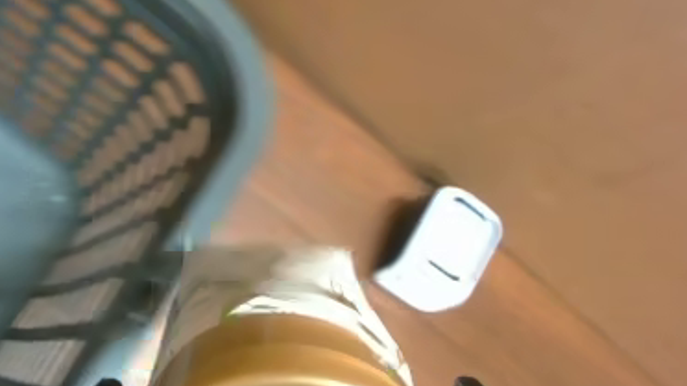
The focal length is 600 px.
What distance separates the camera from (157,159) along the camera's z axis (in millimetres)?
382

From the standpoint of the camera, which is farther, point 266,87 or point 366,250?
point 366,250

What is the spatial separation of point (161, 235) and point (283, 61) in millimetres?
442

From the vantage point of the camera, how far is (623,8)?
0.53m

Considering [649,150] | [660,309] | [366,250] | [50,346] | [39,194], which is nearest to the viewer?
[50,346]

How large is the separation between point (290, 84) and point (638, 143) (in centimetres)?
36.8

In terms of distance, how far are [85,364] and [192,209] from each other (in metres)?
0.09

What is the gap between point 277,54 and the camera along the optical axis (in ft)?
2.30

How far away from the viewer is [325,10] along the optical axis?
64.2 cm

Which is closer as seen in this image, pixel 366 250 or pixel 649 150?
pixel 649 150

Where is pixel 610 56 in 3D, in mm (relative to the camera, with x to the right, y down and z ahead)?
(236, -122, 568)

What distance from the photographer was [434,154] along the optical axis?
75.6cm

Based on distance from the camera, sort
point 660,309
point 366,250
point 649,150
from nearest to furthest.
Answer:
point 649,150 → point 366,250 → point 660,309

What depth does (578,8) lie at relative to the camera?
0.54m

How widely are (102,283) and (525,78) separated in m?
0.46

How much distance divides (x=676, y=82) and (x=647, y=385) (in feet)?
1.92

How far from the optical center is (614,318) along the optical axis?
891 millimetres

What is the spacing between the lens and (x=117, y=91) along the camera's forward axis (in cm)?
38.8

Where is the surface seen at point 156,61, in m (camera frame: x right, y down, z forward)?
(-0.113, -0.079, 0.352)

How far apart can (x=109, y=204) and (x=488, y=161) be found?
1.499 ft

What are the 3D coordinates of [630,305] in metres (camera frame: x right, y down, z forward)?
(0.383, 0.153, 0.855)

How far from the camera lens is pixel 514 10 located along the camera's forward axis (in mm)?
567

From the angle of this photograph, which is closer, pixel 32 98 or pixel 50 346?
pixel 50 346
